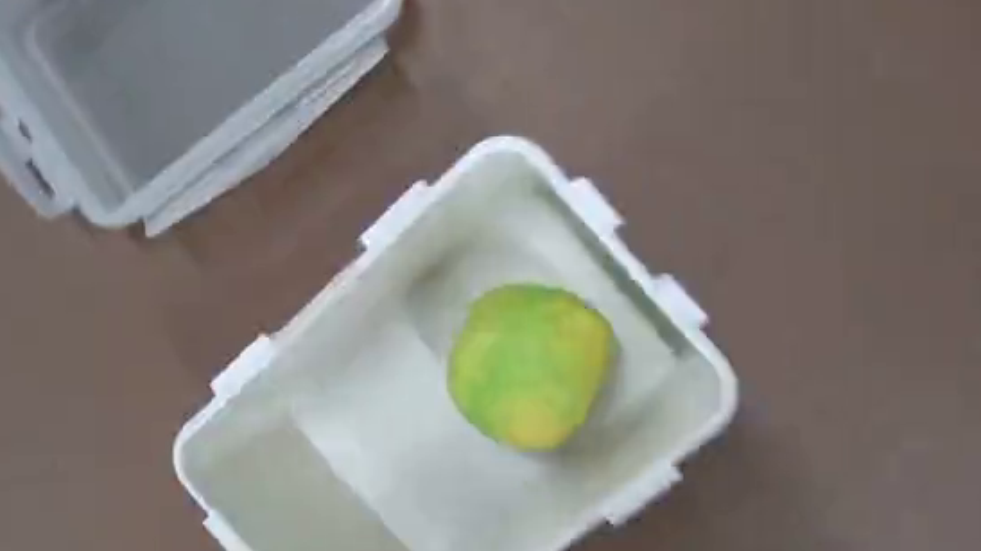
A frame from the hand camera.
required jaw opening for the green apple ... 7.6 cm
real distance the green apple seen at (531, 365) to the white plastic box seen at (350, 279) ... 9.5 cm
